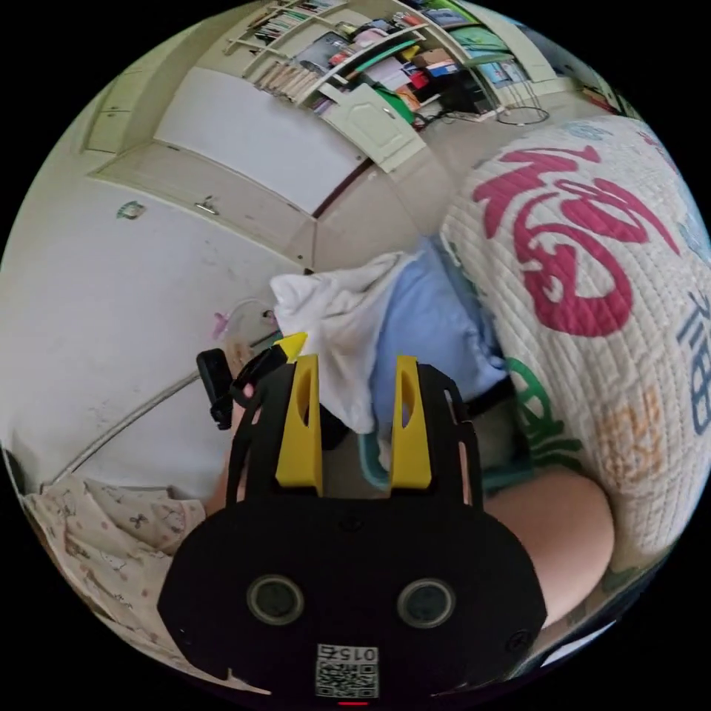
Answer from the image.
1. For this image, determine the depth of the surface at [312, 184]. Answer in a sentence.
The z-distance from the camera to the surface at [312, 184] is 71.4 in.
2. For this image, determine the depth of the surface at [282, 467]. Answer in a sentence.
The z-distance from the camera to the surface at [282, 467] is 2.5 in.
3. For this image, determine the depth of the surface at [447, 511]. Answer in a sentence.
The z-distance from the camera to the surface at [447, 511] is 1.8 in.
